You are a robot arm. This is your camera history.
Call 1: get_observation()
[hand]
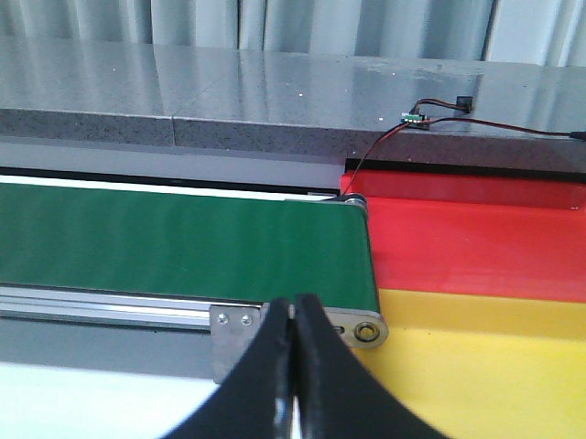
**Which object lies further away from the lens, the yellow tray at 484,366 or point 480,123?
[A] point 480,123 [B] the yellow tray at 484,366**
A

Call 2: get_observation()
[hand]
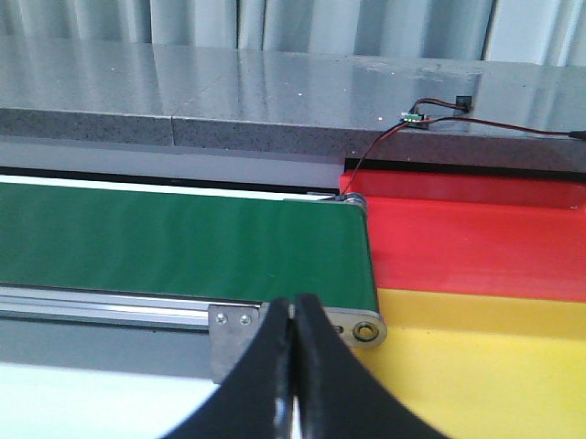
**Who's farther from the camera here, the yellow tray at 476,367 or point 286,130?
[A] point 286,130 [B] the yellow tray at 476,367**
A

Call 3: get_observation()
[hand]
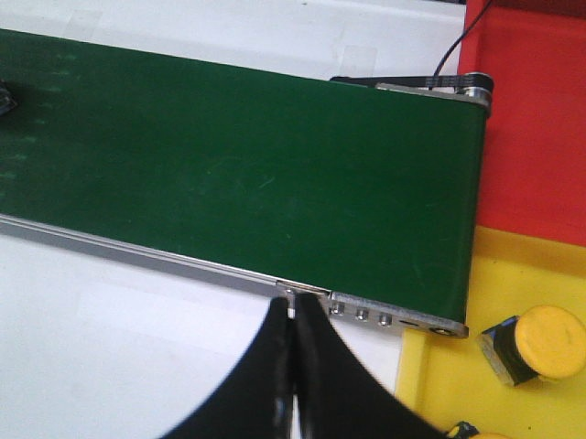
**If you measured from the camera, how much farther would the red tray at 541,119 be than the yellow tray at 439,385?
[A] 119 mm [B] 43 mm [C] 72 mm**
C

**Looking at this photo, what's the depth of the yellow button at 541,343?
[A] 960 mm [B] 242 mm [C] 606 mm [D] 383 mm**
B

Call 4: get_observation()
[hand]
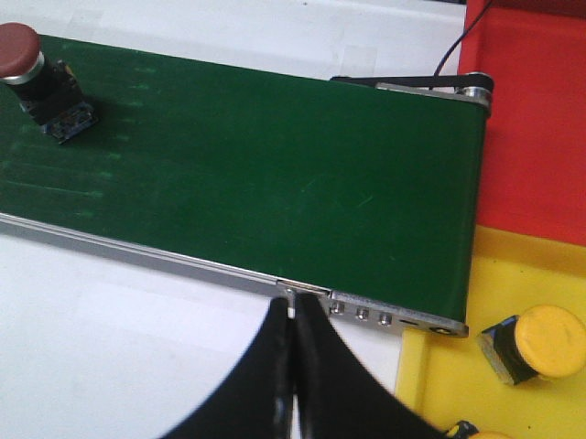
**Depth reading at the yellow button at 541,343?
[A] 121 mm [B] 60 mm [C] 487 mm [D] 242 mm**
D

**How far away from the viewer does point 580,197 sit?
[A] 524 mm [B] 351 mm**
B

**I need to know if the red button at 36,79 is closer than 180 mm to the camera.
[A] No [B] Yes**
A

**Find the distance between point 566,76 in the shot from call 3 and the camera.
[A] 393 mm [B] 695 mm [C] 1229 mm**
A

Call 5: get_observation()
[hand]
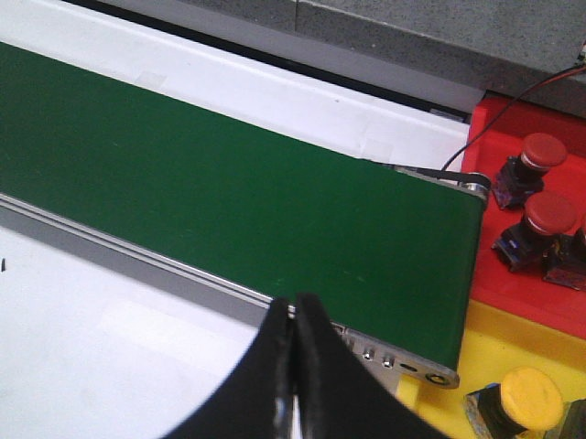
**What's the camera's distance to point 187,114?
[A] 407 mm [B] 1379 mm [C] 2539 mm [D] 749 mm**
A

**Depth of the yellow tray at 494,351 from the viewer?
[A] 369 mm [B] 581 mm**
A

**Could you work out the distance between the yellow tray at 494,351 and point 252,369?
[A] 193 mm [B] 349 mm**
B

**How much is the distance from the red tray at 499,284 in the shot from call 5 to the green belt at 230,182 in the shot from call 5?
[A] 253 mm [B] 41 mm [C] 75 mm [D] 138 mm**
A

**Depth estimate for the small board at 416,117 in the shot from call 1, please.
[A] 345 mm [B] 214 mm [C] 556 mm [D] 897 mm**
C

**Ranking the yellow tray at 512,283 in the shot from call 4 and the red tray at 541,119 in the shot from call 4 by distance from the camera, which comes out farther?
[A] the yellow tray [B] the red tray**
B

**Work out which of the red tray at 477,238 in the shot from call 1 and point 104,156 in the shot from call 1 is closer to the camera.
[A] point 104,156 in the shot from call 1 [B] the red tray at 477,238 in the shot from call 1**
B

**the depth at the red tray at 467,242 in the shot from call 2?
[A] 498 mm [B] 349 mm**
A

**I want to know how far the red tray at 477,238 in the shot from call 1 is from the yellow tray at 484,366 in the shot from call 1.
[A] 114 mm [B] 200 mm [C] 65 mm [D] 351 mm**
B

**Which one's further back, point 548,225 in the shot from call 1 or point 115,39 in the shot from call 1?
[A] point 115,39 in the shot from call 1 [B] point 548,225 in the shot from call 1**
A

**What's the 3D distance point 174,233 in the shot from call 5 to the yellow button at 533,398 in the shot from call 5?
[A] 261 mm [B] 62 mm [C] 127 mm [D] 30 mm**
A

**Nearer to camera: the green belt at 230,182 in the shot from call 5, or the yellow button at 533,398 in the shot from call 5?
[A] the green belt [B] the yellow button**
B

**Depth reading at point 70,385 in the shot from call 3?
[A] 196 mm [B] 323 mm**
B

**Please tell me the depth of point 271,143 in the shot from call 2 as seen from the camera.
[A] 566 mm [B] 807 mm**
A

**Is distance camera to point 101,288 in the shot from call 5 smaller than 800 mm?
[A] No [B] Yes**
B

